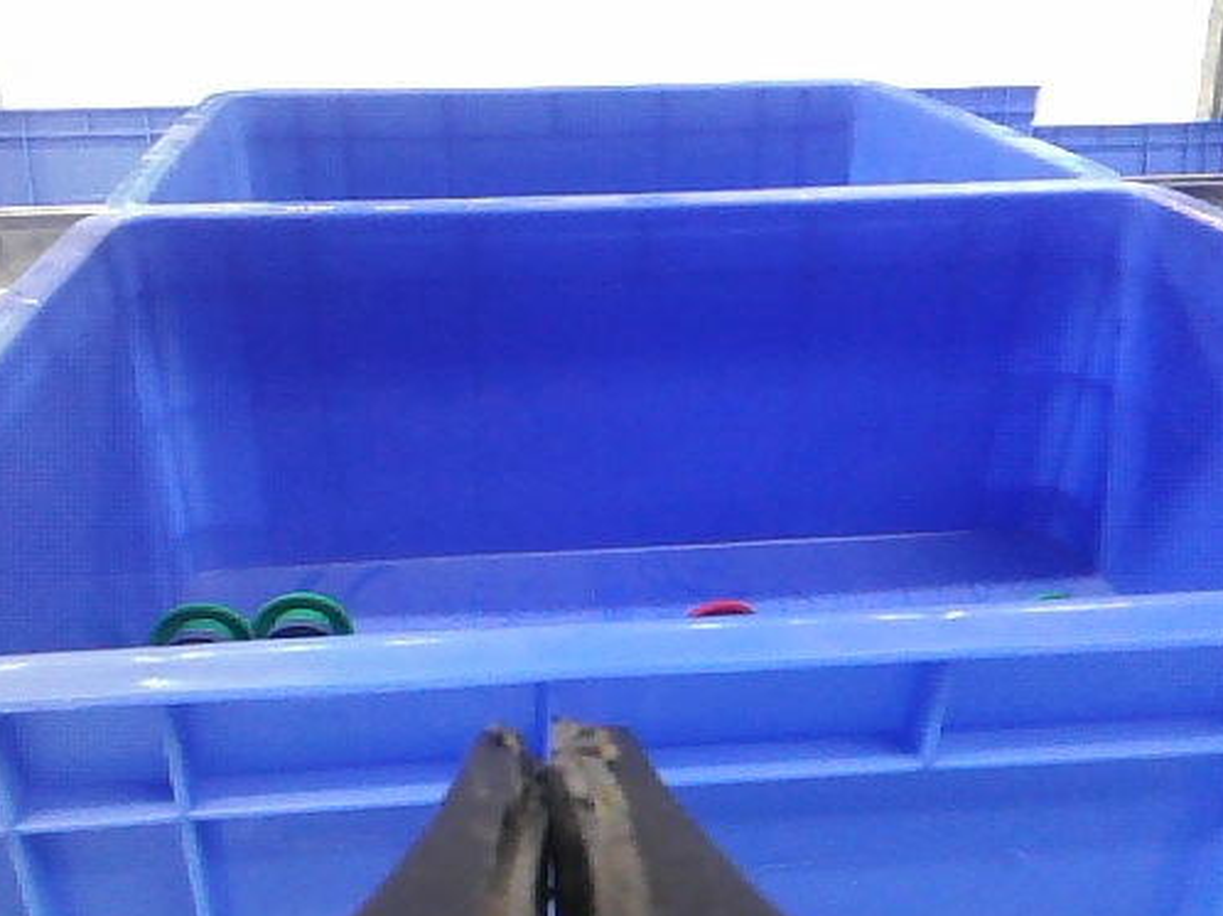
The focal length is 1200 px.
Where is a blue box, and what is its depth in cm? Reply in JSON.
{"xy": [266, 146], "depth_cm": 77.3}
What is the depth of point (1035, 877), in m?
0.244
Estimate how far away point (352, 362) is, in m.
0.499
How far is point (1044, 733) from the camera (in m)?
0.224
